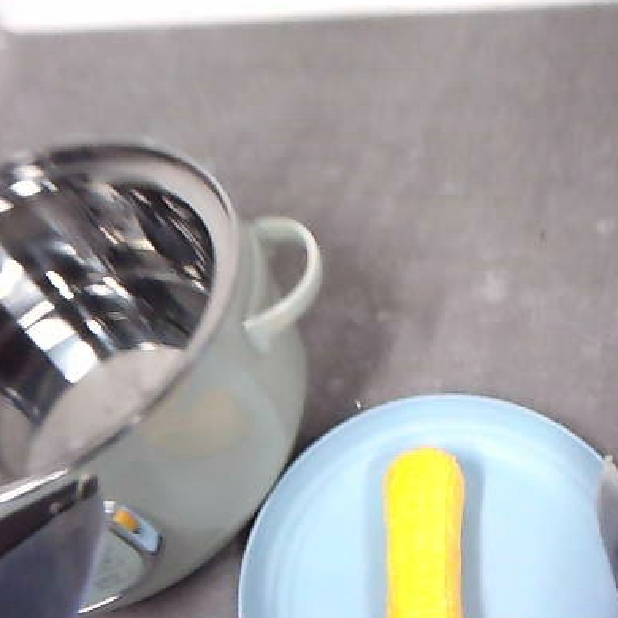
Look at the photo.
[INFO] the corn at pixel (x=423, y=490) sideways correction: 34 millimeters right
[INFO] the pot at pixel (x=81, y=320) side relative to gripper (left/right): left
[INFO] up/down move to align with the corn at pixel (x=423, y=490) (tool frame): 117 millimeters down
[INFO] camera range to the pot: 463 millimeters
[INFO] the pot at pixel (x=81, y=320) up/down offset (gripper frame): 73 millimeters down
